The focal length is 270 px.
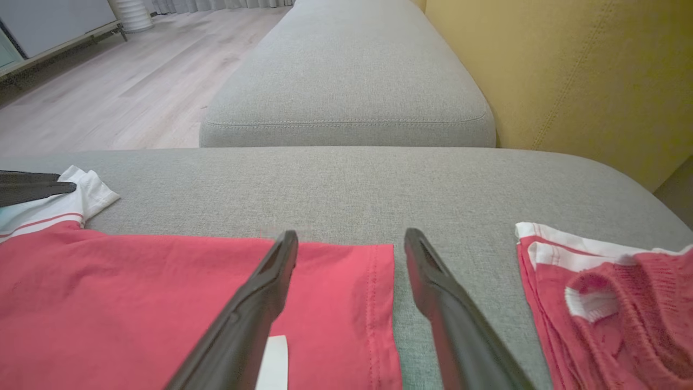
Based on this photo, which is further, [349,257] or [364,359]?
[349,257]

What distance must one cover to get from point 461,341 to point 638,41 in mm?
471

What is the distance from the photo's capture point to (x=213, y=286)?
18.5 centimetres

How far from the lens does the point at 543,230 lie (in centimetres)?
20.7

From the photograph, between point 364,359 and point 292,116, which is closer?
point 364,359

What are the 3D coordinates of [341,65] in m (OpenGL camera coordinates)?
(-0.010, 0.302, -0.529)

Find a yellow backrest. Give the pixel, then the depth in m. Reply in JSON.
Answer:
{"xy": [568, 71], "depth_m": 0.358}

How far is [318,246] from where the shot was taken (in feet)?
0.66

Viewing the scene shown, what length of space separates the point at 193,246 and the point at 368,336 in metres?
0.14

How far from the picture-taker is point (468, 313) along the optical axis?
69 millimetres

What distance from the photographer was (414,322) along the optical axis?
17.1 cm

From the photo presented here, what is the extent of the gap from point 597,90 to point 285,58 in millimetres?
556

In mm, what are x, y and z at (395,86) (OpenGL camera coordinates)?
(87, 233, -476)

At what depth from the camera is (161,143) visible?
41.36 inches

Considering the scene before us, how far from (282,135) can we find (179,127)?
3.116ft

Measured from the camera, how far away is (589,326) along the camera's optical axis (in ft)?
0.49

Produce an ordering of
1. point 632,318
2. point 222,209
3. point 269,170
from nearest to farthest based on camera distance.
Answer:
1. point 632,318
2. point 222,209
3. point 269,170

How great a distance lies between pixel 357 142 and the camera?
452 mm
